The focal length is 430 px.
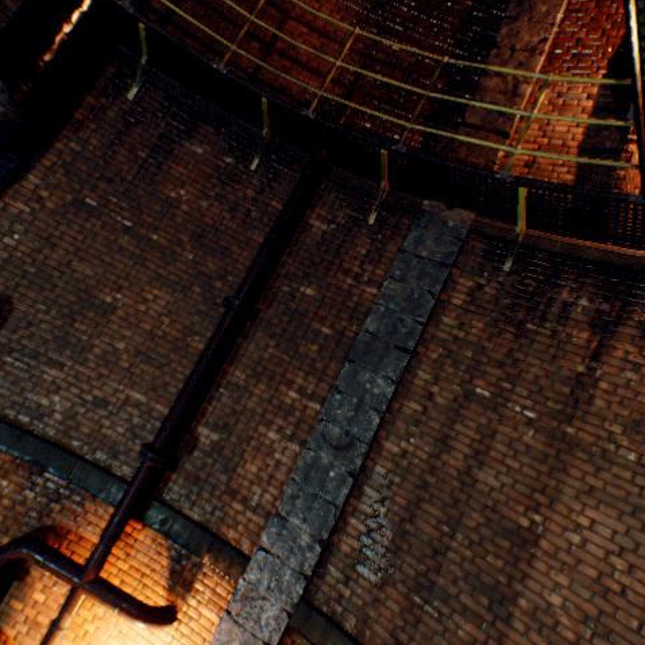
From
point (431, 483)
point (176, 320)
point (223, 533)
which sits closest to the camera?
point (431, 483)

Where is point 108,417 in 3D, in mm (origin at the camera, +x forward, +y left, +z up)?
(5655, 2714, -1190)

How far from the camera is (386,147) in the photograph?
4.80 meters

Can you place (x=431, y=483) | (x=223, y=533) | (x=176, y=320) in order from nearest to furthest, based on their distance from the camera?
(x=431, y=483) < (x=223, y=533) < (x=176, y=320)

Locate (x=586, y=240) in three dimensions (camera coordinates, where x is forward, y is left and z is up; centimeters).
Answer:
(477, -299, 93)

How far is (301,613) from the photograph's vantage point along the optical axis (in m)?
4.85

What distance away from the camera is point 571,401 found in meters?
4.46

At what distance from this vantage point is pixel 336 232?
591 cm

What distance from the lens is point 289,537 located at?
500 cm

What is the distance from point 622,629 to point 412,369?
9.45 feet

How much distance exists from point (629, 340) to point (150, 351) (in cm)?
557

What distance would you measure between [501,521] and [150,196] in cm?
574

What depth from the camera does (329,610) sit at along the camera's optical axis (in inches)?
192

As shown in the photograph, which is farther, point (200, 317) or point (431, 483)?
point (200, 317)

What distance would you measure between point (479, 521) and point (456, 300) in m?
2.44

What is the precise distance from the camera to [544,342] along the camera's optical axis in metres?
4.77

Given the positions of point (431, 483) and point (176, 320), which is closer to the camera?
point (431, 483)

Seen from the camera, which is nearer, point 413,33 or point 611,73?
point 611,73

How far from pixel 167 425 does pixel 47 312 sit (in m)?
2.18

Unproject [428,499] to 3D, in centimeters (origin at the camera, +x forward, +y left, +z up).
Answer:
(480, -116, -191)

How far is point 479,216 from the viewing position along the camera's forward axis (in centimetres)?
537

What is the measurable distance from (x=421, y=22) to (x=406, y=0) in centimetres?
38

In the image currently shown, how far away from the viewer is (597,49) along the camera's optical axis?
5154 millimetres
